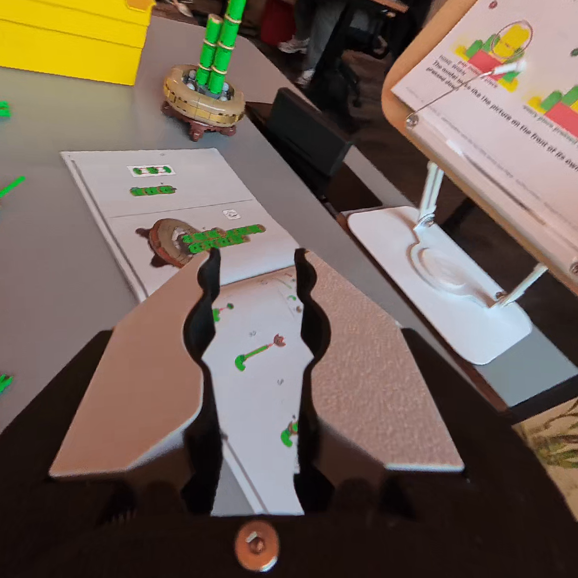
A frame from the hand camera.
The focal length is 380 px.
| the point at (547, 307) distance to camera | 2118 millimetres. |
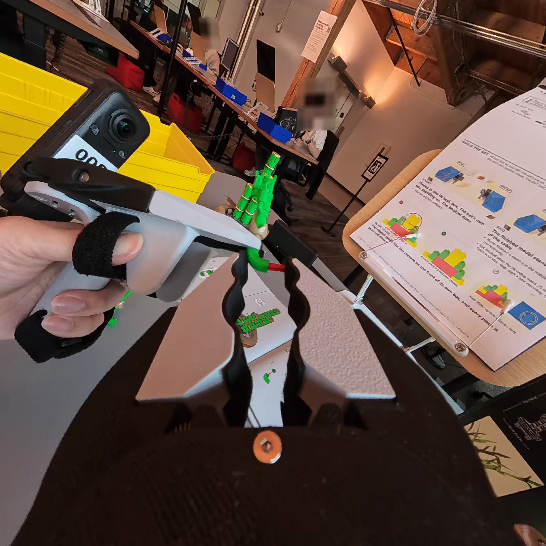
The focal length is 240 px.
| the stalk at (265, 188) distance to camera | 159 millimetres. |
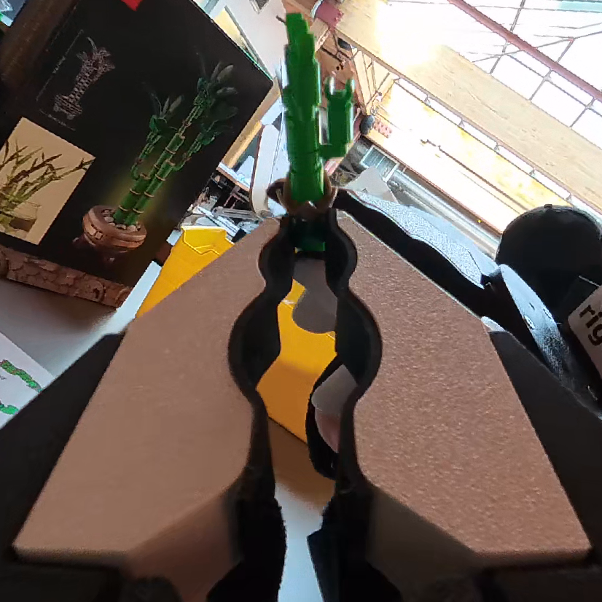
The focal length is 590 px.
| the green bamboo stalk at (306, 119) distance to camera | 125 millimetres. |
